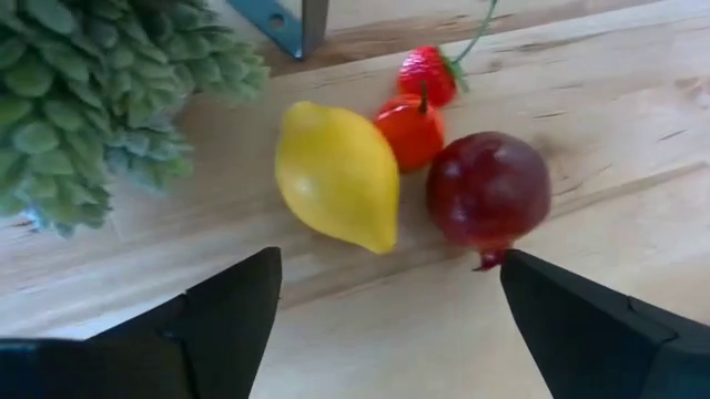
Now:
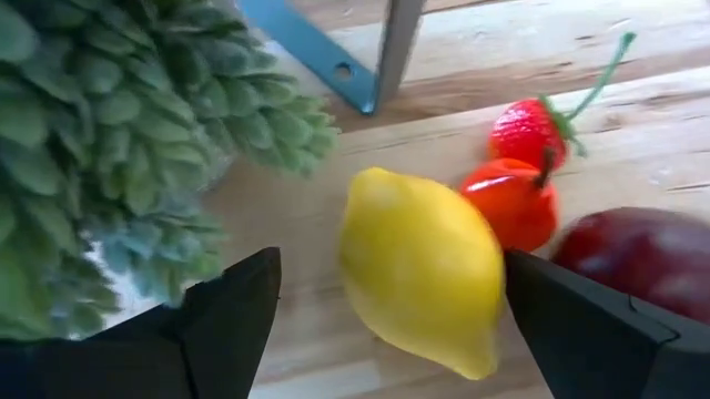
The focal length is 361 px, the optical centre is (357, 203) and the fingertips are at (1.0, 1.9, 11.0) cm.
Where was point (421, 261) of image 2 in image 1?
[336, 168]
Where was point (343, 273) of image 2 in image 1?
[281, 183]
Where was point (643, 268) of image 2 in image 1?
[481, 173]
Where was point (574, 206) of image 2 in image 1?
[457, 132]
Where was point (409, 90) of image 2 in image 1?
[334, 38]
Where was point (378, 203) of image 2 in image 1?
[304, 128]
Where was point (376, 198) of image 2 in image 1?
[303, 124]
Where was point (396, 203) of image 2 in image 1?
[318, 126]
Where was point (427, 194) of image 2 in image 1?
[340, 119]
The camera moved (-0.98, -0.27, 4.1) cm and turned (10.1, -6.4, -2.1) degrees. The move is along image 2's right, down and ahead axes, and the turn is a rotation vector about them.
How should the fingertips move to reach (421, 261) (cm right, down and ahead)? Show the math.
Same point in image 1: (336, 168)
Lens distortion: small
With the camera's turn undone = (336, 168) rotated by (-10.1, 6.4, 2.1) degrees = (377, 232)
Parallax in x = 377 - 421 = -44 px
Pixels from centre = 377 - 357 = 20 px
Depth = (focal length · move right - pixels from centre · move ahead) / parallax = (361 · (-0.98) - 20 · 4.1) / (-44) = (-353.78 - 82) / (-44) = -435.78 / (-44) = 9.9 cm
Right of the camera = (x - centre x) · depth / focal length = (421 - 357) · 9.9 / 361 = 1.8 cm
Down from the camera = (y - centre y) · depth / focal length = (261 - 203) · 9.9 / 361 = 1.6 cm
From the fingertips = (right, down, depth) - fingertips = (1.8, 1.6, 9.9) - (1.0, 1.9, 11.0) = (0.8, -0.3, -1.1) cm
Between the fingers? yes
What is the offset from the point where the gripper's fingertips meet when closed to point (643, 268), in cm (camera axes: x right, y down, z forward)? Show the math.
Same point in image 1: (481, 173)
Lens distortion: small
With the camera's turn undone = (481, 173) rotated by (-10.1, 6.4, 2.1) degrees = (528, 243)
Parallax in x = 528 - 643 = -115 px
Pixels from centre = 528 - 357 = 171 px
Depth = (focal length · move right - pixels from centre · move ahead) / parallax = (361 · (-0.98) - 171 · 4.1) / (-115) = (-353.78 - 701.1) / (-115) = -1054.88 / (-115) = 9.2 cm
Right of the camera = (x - centre x) · depth / focal length = (643 - 357) · 9.2 / 361 = 7.3 cm
Down from the camera = (y - centre y) · depth / focal length = (268 - 203) · 9.2 / 361 = 1.7 cm
From the fingertips = (right, down, depth) - fingertips = (7.3, 1.7, 9.2) - (1.0, 1.9, 11.0) = (6.3, -0.2, -1.8) cm
Between the fingers? no
